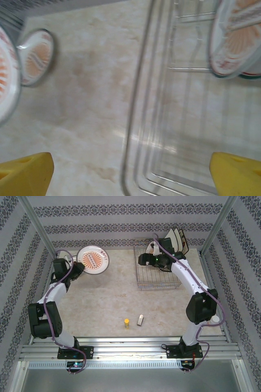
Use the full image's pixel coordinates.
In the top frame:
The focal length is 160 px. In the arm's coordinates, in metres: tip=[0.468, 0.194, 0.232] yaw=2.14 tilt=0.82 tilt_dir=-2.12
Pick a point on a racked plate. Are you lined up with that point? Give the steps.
Racked plate: pixel (234, 41)
Spot straight below the gripper: (182, 148)
Offset right in the picture ≈ 0.092 m
Offset up in the picture ≈ 0.145 m
Picture right, in the arm's axes = (cos(yaw), sin(yaw)) = (cos(2.14), sin(2.14)) = (-0.539, 0.842)
Picture up, in the arm's axes = (-sin(yaw), cos(yaw)) = (-0.842, -0.539)
Move = offset right × picture right + offset up × picture up = 0.092 × (-0.539, 0.842) + 0.145 × (-0.842, -0.539) = (-0.172, -0.001) m
Goal = tip + move = (0.468, 0.194) + (-0.172, -0.001) = (0.296, 0.193) m
Length of the move = √((-0.172)² + (-0.001)²) = 0.172 m
Lined up (within 0.02 m)? 0.172 ≥ 0.02, so no
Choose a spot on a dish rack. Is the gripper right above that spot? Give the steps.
Dish rack: pixel (136, 94)
Spot straight below the gripper: (182, 148)
Offset right in the picture ≈ -0.086 m
Offset up in the picture ≈ 0.113 m
Picture right, in the arm's axes = (cos(yaw), sin(yaw)) = (cos(2.14), sin(2.14)) = (-0.539, 0.842)
Picture up, in the arm's axes = (-sin(yaw), cos(yaw)) = (-0.842, -0.539)
Move = offset right × picture right + offset up × picture up = -0.086 × (-0.539, 0.842) + 0.113 × (-0.842, -0.539) = (-0.049, -0.133) m
Goal = tip + move = (0.468, 0.194) + (-0.049, -0.133) = (0.419, 0.061) m
Length of the move = √((-0.049)² + (-0.133)²) = 0.142 m
Lined up (within 0.02 m)? 0.142 ≥ 0.02, so no
